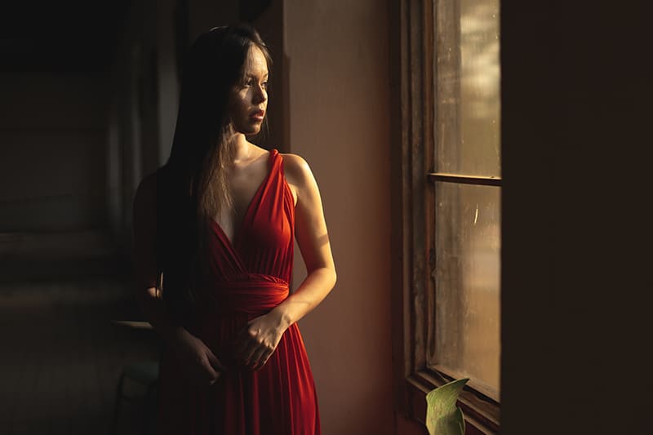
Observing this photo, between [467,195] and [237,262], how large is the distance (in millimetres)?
848

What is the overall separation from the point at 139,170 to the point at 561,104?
30.2 feet

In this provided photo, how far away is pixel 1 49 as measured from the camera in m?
14.0

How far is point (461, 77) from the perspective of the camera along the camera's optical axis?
7.64 ft

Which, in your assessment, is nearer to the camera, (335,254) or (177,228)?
(177,228)

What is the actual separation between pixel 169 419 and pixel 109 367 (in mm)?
3651

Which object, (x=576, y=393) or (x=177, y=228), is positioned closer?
(x=576, y=393)

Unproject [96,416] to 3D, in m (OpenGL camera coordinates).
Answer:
(-1.20, -1.04, -4.23)

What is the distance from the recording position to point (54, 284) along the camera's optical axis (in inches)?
347

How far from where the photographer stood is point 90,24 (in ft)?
37.4

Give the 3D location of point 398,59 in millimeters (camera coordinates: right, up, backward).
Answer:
(228, 500, -2566)

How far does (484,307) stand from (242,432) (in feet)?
2.75

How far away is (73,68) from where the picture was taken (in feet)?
54.0

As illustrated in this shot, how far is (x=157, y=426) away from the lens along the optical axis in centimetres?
178

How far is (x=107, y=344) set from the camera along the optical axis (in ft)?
19.1

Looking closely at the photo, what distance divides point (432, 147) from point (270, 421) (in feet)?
3.72

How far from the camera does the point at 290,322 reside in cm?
169

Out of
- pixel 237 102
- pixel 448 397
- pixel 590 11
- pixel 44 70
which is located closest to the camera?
pixel 590 11

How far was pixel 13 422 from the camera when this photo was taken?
4.10 m

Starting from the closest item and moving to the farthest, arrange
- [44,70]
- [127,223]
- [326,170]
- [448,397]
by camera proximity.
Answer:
1. [448,397]
2. [326,170]
3. [127,223]
4. [44,70]

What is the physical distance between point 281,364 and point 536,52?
1.00m

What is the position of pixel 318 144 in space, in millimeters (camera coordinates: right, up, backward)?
(-25, 237, -2650)

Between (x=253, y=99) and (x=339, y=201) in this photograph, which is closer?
(x=253, y=99)
